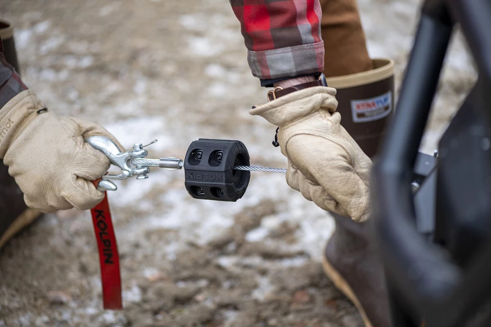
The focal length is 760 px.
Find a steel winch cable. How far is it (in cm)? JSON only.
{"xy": [181, 164], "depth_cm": 86.5}
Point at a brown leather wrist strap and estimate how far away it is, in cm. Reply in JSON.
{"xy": [295, 88], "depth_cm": 81.5}
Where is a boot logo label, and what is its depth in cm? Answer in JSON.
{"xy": [371, 108], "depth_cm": 106.0}
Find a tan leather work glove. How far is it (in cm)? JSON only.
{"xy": [320, 151], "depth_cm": 77.2}
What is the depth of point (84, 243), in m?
1.31
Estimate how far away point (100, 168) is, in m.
0.89
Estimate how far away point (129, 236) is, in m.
1.32
